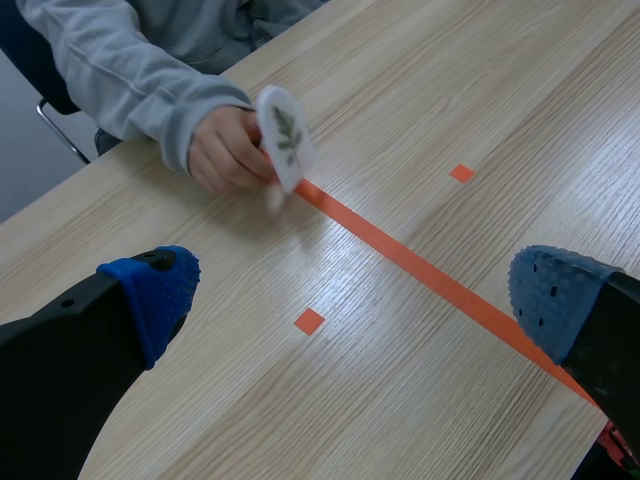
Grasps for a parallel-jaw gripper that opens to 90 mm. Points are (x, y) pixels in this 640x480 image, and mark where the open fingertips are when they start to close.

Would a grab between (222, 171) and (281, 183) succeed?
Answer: No

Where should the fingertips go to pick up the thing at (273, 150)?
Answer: [[253, 117], [307, 121]]

